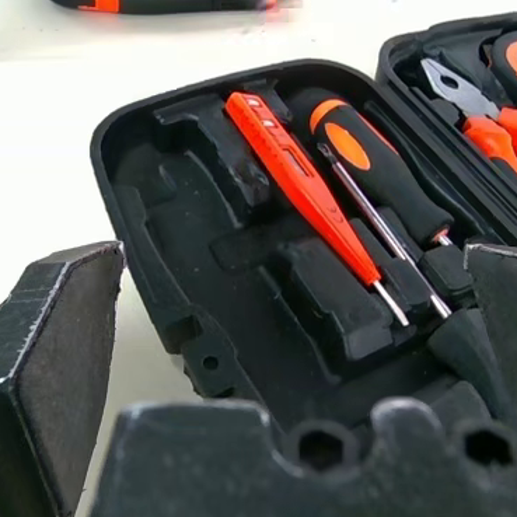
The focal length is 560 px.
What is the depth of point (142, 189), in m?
0.233
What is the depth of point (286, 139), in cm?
23.6
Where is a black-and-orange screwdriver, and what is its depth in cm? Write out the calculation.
Location: (276, 149)
Opposite edges: (305, 219), (334, 199)
Apparent span = √((334 − 305)² + (219 − 199)²) = 35 px
Real span ≈ 1.4 cm
Depth = focal length × real span / apparent span = 560 × 1.4 / 35 = 22.4 cm
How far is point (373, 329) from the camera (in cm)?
19.2
